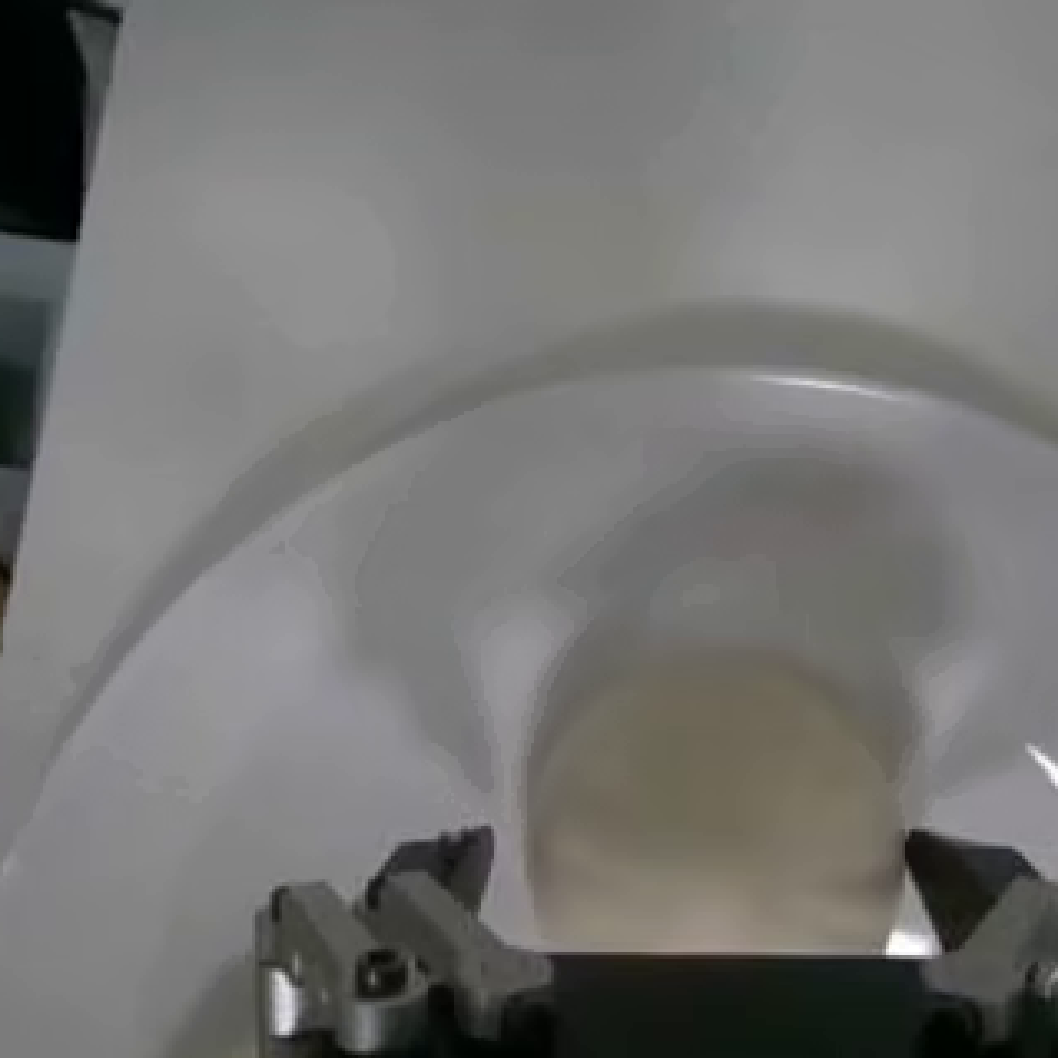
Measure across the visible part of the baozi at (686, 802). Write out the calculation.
True size ≈ 8.3 cm
Opposite edges: (529, 802), (900, 802)
Size in the image = 900 − 529 = 371 px
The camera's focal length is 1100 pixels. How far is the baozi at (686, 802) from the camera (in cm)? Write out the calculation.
Distance = focal length × true size / size in the image = 1100 × 8.3 / 371 = 24.6 cm
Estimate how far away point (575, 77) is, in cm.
27.0
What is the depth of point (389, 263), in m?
0.265
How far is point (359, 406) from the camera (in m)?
0.262
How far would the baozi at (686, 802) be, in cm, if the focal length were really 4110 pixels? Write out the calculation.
Distance = focal length × true size / size in the image = 4110 × 8.3 / 371 = 91.9 cm
